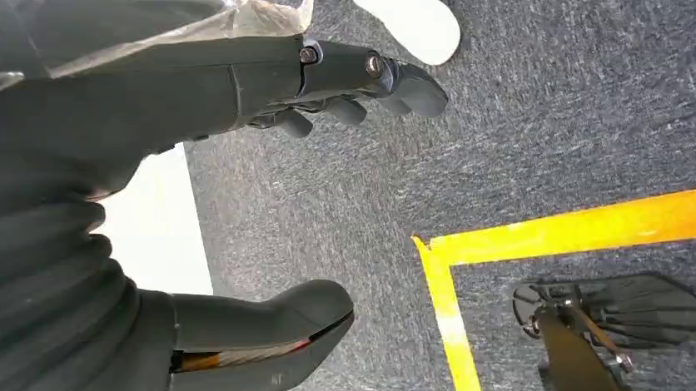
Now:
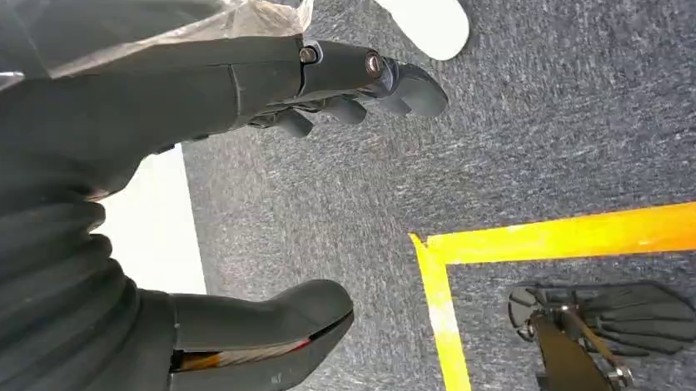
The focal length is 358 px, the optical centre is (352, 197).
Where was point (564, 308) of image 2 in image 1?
[567, 302]
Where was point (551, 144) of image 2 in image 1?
[546, 141]
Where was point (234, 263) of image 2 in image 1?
[242, 275]
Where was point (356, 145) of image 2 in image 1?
[356, 152]
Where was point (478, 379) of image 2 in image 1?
[487, 379]
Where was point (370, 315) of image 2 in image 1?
[378, 321]
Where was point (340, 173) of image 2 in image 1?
[341, 180]
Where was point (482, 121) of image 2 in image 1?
[477, 121]
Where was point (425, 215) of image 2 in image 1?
[427, 217]
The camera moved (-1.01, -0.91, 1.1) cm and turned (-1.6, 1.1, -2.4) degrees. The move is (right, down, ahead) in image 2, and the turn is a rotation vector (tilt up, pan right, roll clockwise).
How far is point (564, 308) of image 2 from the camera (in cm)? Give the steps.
Match in image 1: (567, 302)
Lens distortion: small
Without the rotation = (567, 302) rotated by (1.6, -1.1, 2.4) degrees = (552, 299)
Shift in x = 552 − 564 = -12 px
Pixels from centre = 552 − 352 = 200 px
Depth = (focal length × move right − pixels from centre × move ahead) ÷ shift = (358 × (-1.01) − 200 × 1.1) ÷ (-12) = (-361.58 − 220) ÷ (-12) = -581.58 ÷ (-12) = 48.5 cm
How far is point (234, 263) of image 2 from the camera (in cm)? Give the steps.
Match in image 1: (242, 275)
Lens distortion: small
Without the rotation = (242, 275) rotated by (1.6, -1.1, 2.4) degrees = (232, 260)
Shift in y = 260 − 263 = -3 px, too small to triangulate
Depth ≈ 128.8 cm
